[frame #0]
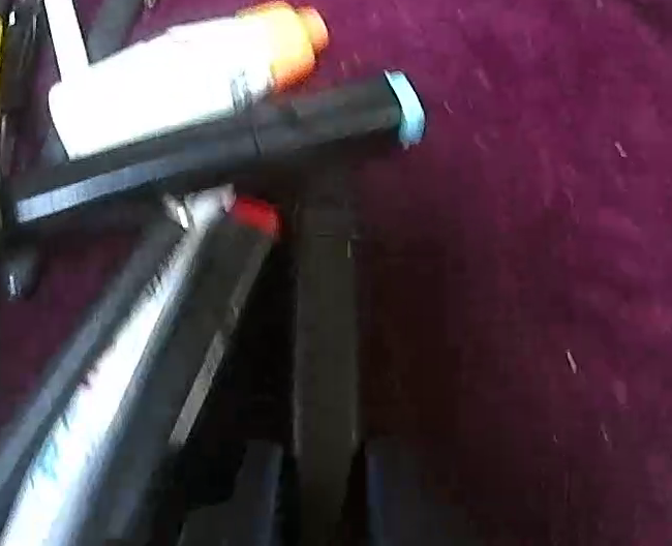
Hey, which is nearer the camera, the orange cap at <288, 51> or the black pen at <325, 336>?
the black pen
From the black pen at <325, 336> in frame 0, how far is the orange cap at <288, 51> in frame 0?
roughly 7.0 cm
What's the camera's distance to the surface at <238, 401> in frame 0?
roughly 12.5 cm
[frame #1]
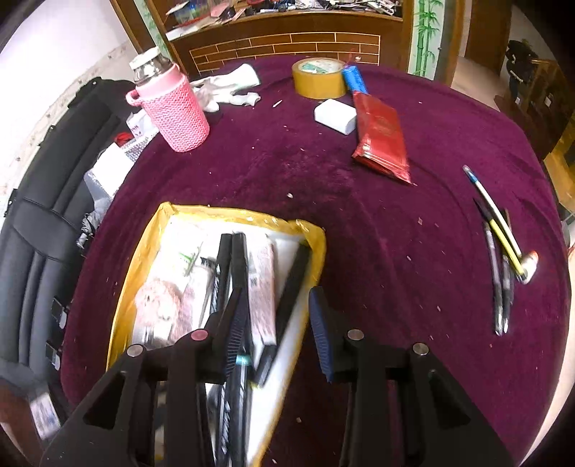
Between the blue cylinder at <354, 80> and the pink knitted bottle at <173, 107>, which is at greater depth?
the blue cylinder
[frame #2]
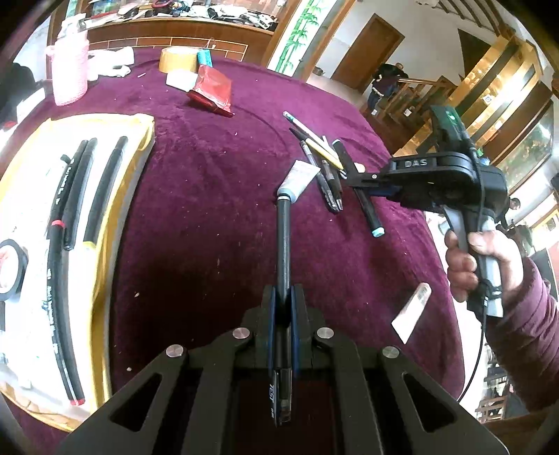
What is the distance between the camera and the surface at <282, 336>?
roughly 10.0 cm
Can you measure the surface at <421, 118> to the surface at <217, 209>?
roughly 344.7 cm
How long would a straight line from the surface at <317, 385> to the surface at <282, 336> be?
roughly 11.1 cm
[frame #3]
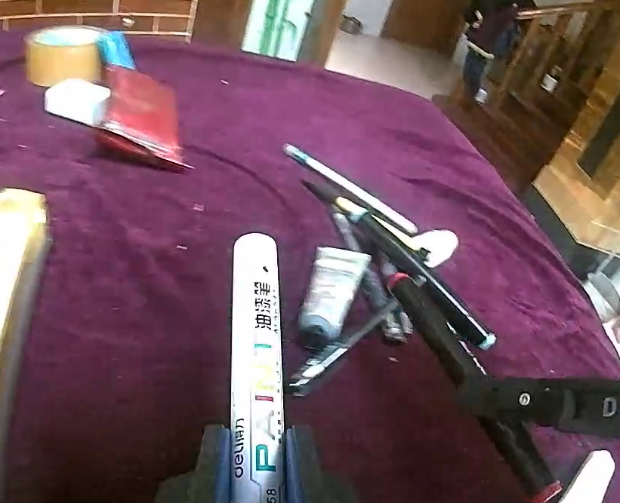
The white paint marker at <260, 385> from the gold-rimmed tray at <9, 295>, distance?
roughly 14.5 cm
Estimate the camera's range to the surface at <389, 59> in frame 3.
roughly 385.2 cm
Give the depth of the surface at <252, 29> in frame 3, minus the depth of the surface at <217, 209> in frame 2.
106.8 cm
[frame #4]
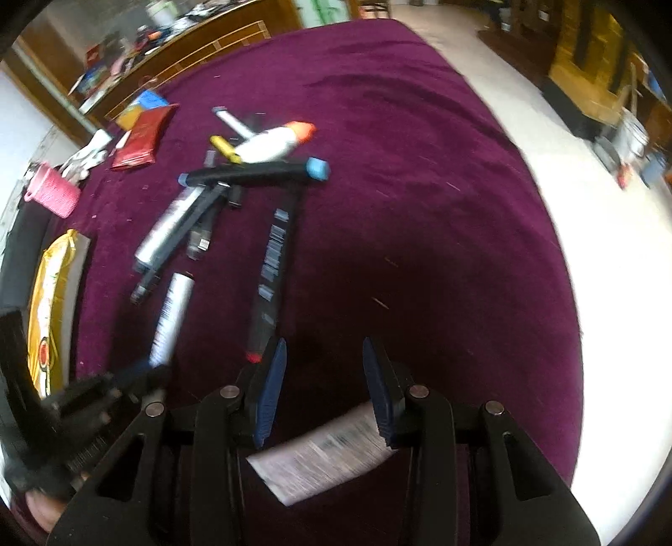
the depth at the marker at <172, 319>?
roughly 17.7 cm
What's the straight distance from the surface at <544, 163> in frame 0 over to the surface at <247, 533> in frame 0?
roughly 11.2 cm
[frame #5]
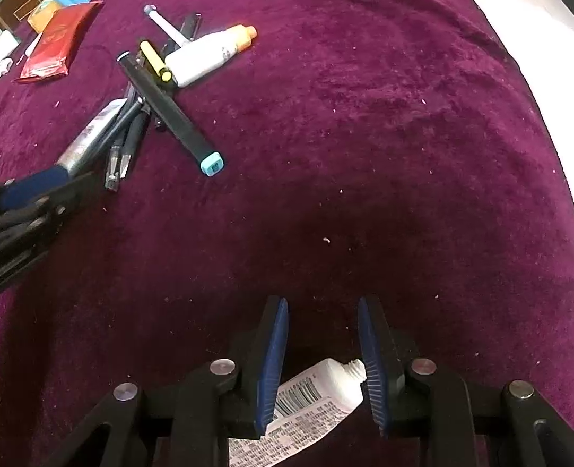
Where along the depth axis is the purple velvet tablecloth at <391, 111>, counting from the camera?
roughly 17.6 cm
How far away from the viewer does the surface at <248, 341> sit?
roughly 9.6 cm
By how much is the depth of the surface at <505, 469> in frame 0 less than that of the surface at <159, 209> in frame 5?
6.5 cm
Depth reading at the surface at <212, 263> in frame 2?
roughly 18.2 cm
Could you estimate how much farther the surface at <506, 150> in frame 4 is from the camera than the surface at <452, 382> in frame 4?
roughly 3.3 cm
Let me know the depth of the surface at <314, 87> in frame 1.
roughly 31.8 cm
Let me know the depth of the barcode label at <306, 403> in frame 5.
roughly 12.4 cm
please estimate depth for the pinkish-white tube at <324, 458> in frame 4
roughly 12.0 cm
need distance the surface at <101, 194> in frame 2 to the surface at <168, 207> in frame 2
roughly 7.2 cm
